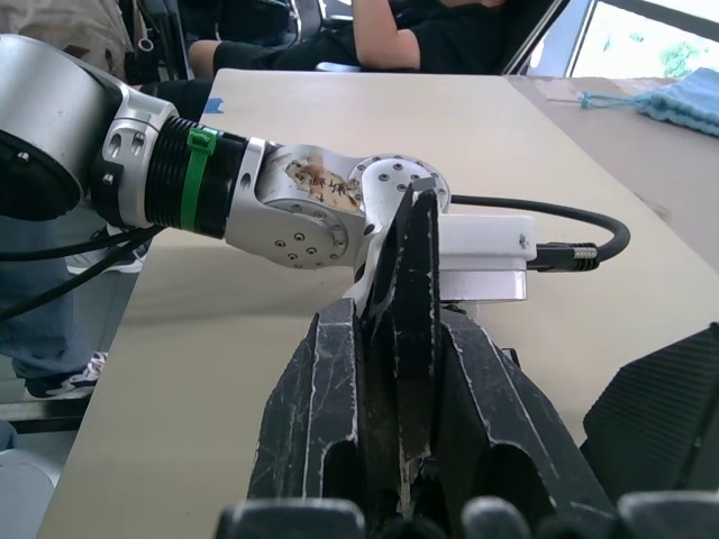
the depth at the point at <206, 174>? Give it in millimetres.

209 mm

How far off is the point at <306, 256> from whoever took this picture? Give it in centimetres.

23.8 cm

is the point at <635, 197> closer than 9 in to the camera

Nope

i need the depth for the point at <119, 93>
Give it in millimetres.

208 mm

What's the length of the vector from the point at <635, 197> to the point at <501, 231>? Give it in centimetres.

32.7 cm

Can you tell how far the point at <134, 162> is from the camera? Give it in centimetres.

20.1 cm

